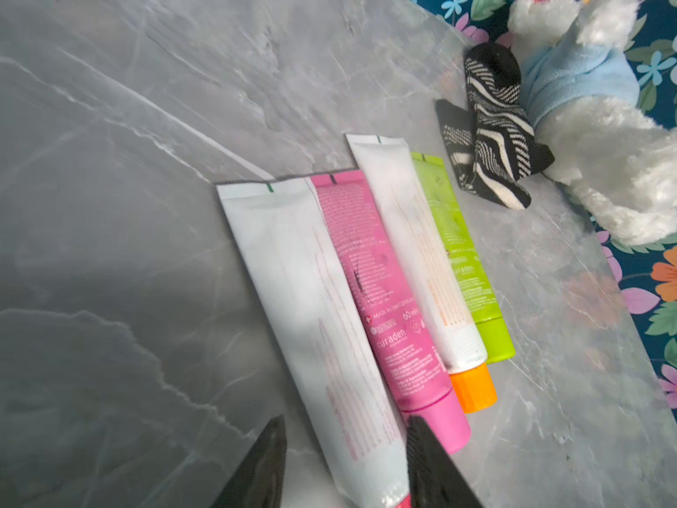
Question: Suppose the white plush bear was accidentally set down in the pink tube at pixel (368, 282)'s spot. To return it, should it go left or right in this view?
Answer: right

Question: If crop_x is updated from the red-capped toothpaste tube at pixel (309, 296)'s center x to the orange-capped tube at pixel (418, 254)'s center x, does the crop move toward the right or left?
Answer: right

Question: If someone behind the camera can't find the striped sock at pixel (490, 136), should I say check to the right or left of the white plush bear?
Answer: left

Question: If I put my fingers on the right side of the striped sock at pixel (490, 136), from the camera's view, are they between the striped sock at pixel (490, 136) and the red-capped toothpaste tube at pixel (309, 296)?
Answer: no

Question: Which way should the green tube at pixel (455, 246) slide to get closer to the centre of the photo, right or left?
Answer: left

